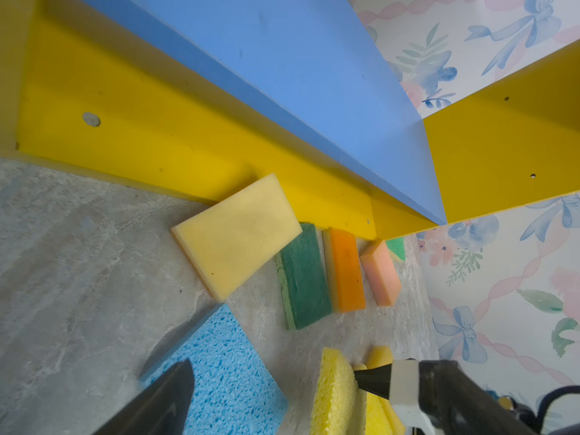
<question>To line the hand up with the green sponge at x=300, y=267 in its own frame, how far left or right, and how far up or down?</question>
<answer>left by 12 mm, then down by 88 mm</answer>
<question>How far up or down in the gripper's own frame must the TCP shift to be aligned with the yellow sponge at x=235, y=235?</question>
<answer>down by 22 mm</answer>
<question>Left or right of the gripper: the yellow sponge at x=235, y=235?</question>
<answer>left</answer>
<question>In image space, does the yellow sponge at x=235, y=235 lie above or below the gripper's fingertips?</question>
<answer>above</answer>
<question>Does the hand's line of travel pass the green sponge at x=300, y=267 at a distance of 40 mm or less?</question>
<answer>nope</answer>
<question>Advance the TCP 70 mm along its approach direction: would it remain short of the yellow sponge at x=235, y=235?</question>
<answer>yep</answer>
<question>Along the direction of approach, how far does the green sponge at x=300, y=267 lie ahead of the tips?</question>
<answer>196 mm</answer>
